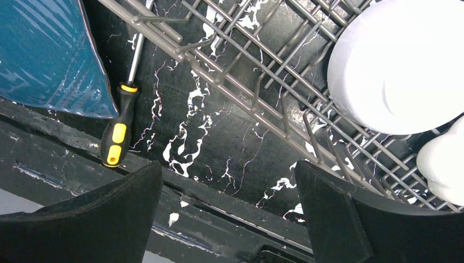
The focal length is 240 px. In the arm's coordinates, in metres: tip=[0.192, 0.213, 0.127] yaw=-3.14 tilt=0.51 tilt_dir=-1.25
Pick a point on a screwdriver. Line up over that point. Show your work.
Screwdriver: at (115, 144)
Spot straight below the gripper: (247, 111)
Offset right in the image: about -0.142 m
Offset up in the image: about -0.037 m
Image right, in the arm's axes = (cos(yaw), sin(yaw)) = (cos(-3.14), sin(-3.14)) = (-1.000, -0.002)
Image up, in the arm's axes = (-sin(yaw), cos(yaw)) = (0.002, -1.000)
Move = offset right * image right + offset up * image up = -0.142 * (-1.000, -0.002) + (-0.037) * (0.002, -1.000) = (0.142, 0.037) m
New position = tip + move = (0.192, 0.213) + (0.142, 0.037) = (0.334, 0.250) m
Length of the move = sqrt(0.142^2 + 0.037^2) = 0.147 m
Lined up to begin with (within 0.02 m)? 0.147 >= 0.02, so no
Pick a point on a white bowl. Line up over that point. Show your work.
White bowl: at (395, 75)
Spot straight below the gripper: (247, 111)
Offset right in the image: about 0.105 m
Offset up in the image: about 0.051 m
Image right, in the arm's axes = (cos(yaw), sin(yaw)) = (cos(-3.14), sin(-3.14)) = (-1.000, -0.002)
Image up, in the arm's axes = (-sin(yaw), cos(yaw)) = (0.002, -1.000)
Move = offset right * image right + offset up * image up = 0.105 * (-1.000, -0.002) + 0.051 * (0.002, -1.000) = (-0.105, -0.051) m
New position = tip + move = (0.192, 0.213) + (-0.105, -0.051) = (0.087, 0.162) m
Length of the move = sqrt((-0.105)^2 + (-0.051)^2) = 0.117 m
Lined up to begin with (within 0.02 m)? 0.117 >= 0.02, so no
